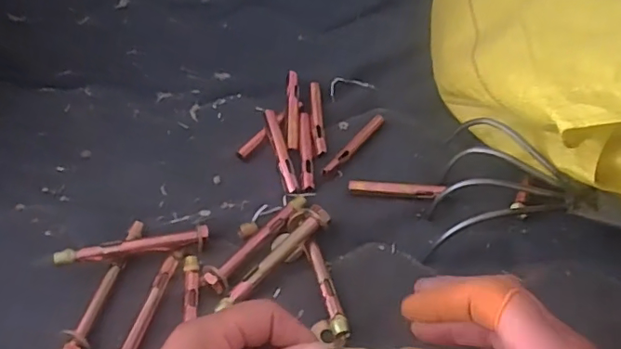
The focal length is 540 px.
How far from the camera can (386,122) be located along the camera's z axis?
1.605 feet

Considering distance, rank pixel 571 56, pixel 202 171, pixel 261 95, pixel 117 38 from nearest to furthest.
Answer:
pixel 571 56 < pixel 202 171 < pixel 261 95 < pixel 117 38

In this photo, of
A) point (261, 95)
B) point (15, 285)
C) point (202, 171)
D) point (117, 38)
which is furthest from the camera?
point (117, 38)

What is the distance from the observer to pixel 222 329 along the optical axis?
0.883ft

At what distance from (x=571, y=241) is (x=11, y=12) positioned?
61.9cm

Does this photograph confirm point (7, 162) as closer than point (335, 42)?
Yes

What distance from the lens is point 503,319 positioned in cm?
24.3

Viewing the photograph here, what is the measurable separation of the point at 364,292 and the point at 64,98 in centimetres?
34.9

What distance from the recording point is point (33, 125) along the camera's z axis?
0.493m

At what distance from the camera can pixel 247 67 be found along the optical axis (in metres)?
0.540

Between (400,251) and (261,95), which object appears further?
(261,95)

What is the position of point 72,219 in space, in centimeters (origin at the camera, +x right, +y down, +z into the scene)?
(-19.1, 3.6, 42.9)

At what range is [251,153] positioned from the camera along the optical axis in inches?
18.34

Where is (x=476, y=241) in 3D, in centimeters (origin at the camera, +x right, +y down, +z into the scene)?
(12.6, 5.1, 40.5)

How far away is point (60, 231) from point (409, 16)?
41.0 cm

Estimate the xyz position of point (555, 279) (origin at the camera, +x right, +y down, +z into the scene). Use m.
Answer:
(0.177, 0.076, 0.387)

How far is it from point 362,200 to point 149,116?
216mm

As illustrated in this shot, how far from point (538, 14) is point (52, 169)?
0.414 m

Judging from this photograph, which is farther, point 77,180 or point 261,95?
point 261,95

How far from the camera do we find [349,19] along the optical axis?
59.3cm

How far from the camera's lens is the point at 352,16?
23.49 inches

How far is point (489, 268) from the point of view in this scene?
0.396 meters

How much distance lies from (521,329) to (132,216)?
304 millimetres
